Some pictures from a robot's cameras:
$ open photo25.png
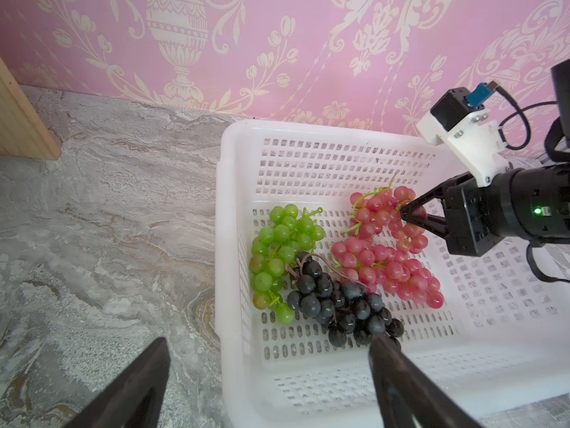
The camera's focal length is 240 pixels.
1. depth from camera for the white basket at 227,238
0.188 meters or so.
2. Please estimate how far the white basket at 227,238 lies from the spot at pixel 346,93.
About 0.367 meters, straight-line.
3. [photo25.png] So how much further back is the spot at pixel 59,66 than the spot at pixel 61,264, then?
Looks like 0.105 meters.
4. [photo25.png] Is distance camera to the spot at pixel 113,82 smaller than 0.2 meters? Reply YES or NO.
NO
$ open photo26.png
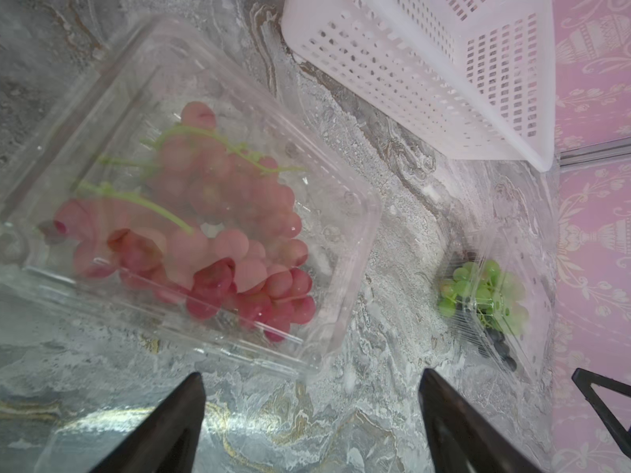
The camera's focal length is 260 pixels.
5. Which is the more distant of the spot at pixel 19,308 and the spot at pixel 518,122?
The spot at pixel 518,122 is the farther one.
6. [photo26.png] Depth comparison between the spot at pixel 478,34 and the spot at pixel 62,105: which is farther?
The spot at pixel 478,34, by depth.
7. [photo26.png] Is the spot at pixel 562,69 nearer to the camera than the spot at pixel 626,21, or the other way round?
That would be the spot at pixel 626,21.
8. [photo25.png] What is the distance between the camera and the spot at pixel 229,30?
Estimated at 0.334 meters.
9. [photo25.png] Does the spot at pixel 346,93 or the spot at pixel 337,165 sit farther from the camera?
The spot at pixel 346,93 is further.
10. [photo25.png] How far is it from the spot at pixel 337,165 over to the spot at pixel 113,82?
Looks like 0.379 meters.
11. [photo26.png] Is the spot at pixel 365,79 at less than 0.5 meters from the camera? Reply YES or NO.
YES
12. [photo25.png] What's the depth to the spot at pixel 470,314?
The spot at pixel 470,314 sits about 0.325 meters away.
